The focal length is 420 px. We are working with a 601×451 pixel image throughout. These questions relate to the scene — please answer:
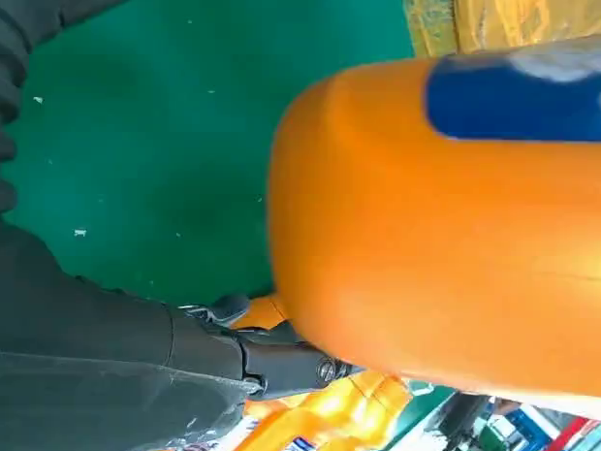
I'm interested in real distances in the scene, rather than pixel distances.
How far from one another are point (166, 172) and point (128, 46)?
6.4cm

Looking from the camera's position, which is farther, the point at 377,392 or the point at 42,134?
the point at 377,392

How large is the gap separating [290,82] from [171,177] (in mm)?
85

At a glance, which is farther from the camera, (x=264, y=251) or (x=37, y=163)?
(x=264, y=251)

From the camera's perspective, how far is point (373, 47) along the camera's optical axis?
25.5cm

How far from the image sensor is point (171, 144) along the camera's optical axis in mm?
217

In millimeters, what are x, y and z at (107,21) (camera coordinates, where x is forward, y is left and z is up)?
(175, 81, 86)

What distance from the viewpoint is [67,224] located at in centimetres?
20.9

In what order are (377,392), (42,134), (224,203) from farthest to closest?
(377,392) → (224,203) → (42,134)

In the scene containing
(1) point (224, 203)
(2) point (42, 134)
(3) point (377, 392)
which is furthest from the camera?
(3) point (377, 392)

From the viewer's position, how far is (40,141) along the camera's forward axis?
0.185 meters

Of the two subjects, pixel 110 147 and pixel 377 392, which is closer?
pixel 110 147

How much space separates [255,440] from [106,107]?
270mm

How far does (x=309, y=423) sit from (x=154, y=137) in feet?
0.838

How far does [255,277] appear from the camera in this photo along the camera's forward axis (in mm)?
302

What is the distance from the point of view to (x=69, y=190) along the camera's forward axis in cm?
20.2

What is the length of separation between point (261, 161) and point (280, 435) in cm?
22.4

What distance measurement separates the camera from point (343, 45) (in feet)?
0.800

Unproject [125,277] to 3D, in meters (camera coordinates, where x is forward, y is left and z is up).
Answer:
(0.240, 0.100, -0.030)

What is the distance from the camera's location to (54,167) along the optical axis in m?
0.193

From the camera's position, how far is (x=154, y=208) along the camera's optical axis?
0.229 metres

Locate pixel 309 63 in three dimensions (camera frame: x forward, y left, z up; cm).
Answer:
(23.8, -0.5, 9.2)

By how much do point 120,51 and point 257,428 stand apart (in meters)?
0.284
